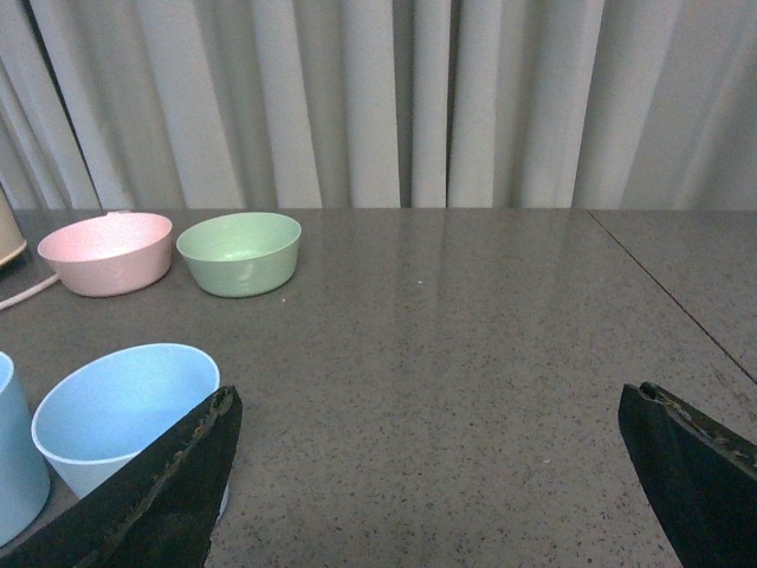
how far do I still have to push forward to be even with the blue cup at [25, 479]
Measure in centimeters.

~7.9 cm.

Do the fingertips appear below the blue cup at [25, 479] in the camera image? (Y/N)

N.

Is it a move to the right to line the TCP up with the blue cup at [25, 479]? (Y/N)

N.

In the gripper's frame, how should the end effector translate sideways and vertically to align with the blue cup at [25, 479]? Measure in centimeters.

Left 18.7 cm and down 13.1 cm.

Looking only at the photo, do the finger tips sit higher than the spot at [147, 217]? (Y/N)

N.

